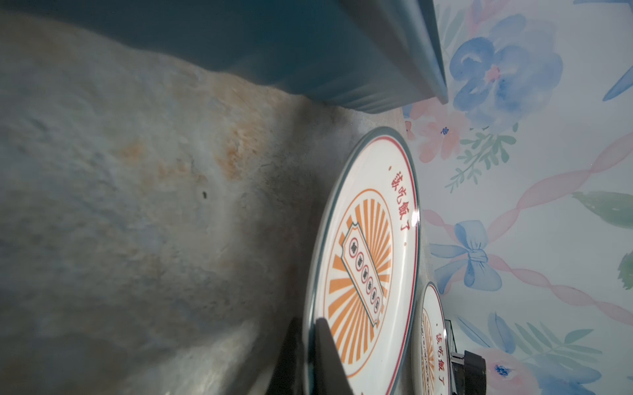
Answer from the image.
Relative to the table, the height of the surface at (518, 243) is 5 inches.
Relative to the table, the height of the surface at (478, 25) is 5 inches.
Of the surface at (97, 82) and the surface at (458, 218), the surface at (97, 82) is lower.
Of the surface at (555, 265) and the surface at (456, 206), the surface at (456, 206) is lower.
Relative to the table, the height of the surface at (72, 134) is 0 inches.
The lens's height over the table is 3 inches.
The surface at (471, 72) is 4 inches above the table.
